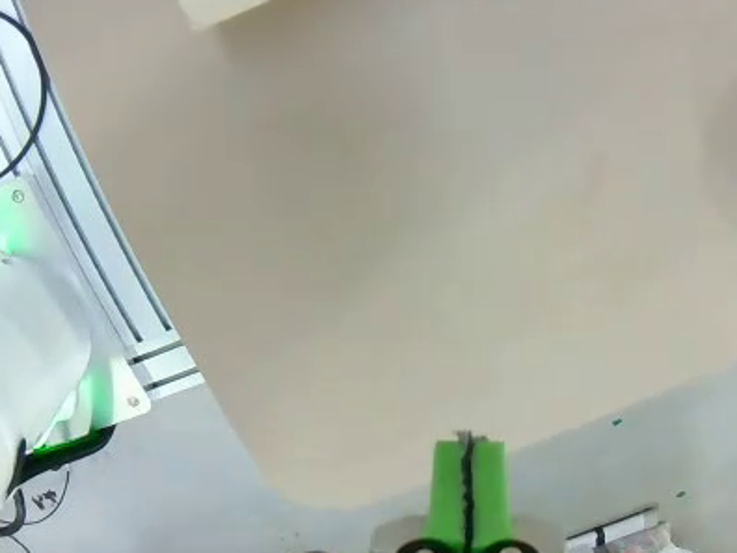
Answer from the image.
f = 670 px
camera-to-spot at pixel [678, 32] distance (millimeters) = 349
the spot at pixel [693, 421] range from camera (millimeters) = 1708
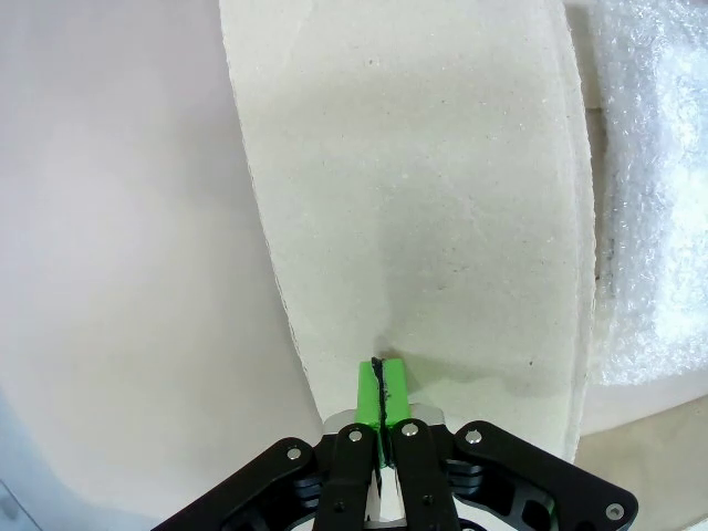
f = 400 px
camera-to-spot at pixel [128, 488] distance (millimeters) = 315
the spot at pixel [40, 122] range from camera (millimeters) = 202
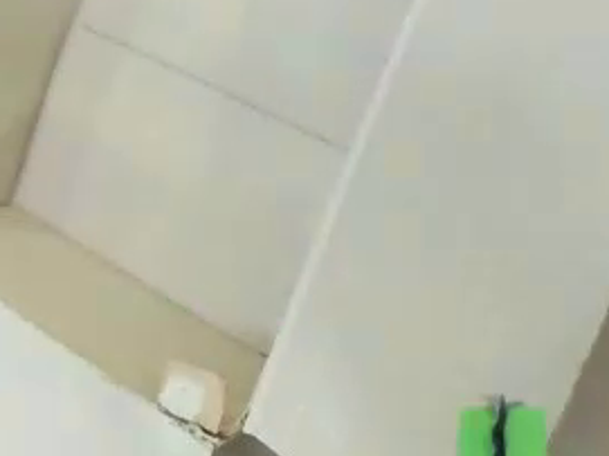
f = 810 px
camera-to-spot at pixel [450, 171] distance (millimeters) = 293
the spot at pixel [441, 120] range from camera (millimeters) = 296
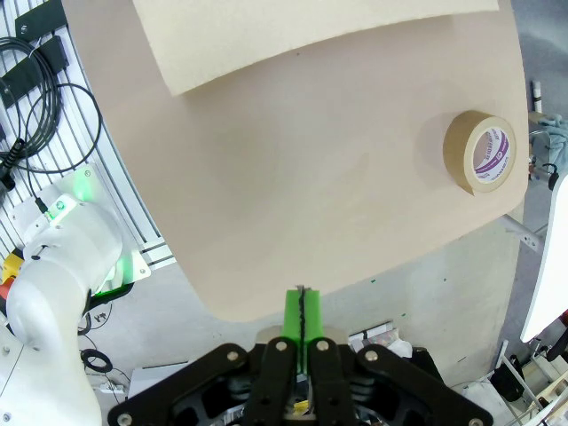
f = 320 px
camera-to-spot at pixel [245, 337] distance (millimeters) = 1839
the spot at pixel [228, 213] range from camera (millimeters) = 391
